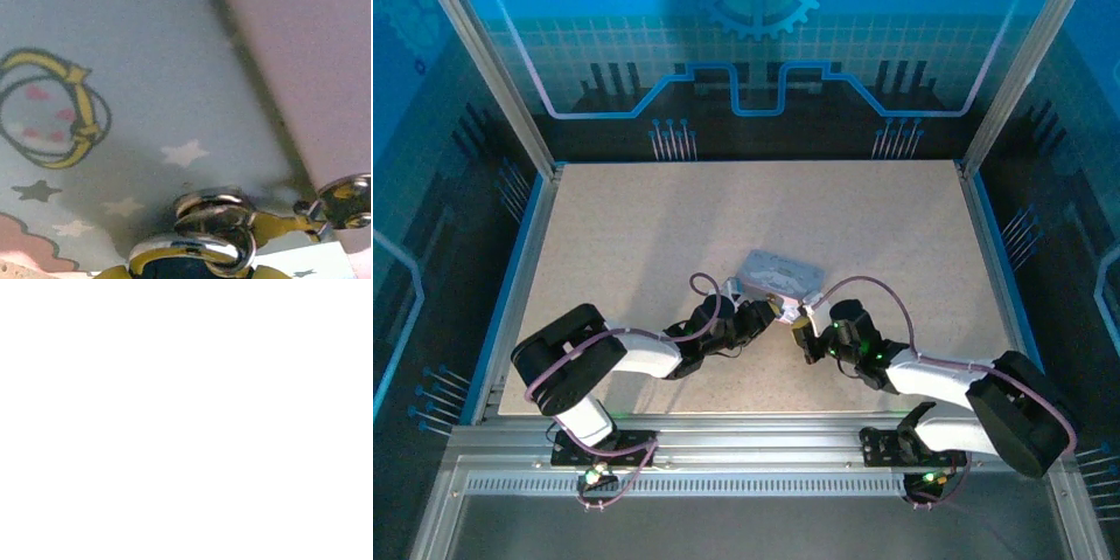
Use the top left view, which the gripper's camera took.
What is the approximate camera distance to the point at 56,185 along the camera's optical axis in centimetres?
7.4

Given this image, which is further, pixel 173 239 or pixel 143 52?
pixel 173 239

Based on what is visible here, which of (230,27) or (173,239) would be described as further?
(173,239)

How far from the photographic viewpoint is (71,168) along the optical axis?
0.069 meters

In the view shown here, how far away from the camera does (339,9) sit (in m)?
0.045

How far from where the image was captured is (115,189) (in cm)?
7.4

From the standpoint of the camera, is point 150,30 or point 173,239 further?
point 173,239

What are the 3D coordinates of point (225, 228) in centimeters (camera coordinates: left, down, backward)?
(-0.7, 1.5, -7.9)

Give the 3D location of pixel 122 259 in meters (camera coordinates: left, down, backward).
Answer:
(0.014, 0.027, -0.106)

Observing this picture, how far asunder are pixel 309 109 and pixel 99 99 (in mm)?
26

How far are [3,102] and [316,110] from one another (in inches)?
1.53

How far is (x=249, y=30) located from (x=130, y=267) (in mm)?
52

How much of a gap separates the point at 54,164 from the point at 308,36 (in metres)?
0.041

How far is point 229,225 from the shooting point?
7.9cm

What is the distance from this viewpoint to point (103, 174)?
0.230 ft

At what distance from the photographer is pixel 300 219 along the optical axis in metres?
0.081

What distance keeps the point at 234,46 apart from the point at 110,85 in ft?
0.050

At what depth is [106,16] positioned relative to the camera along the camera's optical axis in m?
0.046

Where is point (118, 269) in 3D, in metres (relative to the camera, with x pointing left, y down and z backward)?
(0.013, 0.025, -0.088)

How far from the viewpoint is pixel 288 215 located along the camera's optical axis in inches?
3.24

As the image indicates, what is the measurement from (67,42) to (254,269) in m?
0.058
